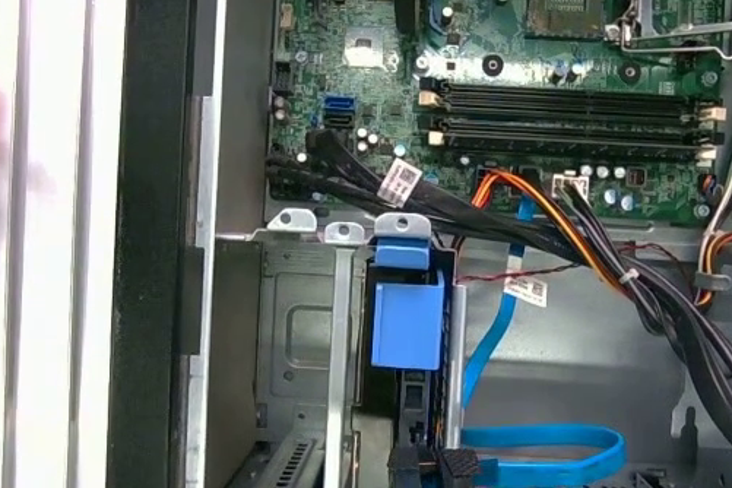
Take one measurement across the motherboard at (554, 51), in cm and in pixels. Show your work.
True size: about 24.5 cm
Edge pixels: (277, 34), (722, 62)
Size in the image = sqrt((722 - 277)^2 + (62 - 34)^2) = 446 px
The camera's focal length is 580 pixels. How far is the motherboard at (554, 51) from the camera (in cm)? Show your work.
Distance = focal length * true size / size in the image = 580 * 24.5 / 446 = 31.9 cm
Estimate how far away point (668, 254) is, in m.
0.325
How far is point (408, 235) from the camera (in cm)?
17.9
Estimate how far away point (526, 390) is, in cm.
34.1
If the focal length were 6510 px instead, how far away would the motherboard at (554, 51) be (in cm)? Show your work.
Distance = focal length * true size / size in the image = 6510 * 24.5 / 446 = 357.6 cm
